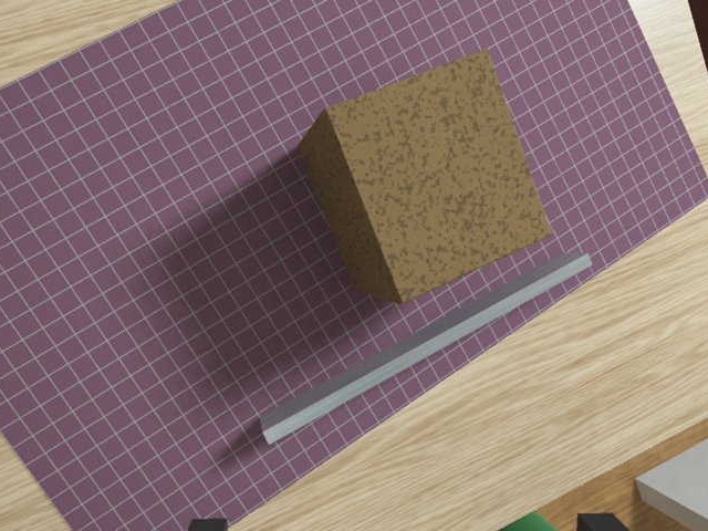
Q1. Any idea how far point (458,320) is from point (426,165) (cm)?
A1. 11 centimetres

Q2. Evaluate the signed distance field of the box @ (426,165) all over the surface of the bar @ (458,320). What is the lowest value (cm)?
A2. 4 centimetres

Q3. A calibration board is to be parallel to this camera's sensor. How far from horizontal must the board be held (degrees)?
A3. 15°

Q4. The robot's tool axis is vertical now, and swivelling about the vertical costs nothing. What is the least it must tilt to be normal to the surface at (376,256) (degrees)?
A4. 89°

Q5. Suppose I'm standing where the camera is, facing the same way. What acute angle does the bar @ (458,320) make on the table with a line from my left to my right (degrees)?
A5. 26°

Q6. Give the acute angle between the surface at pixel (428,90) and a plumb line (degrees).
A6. 90°

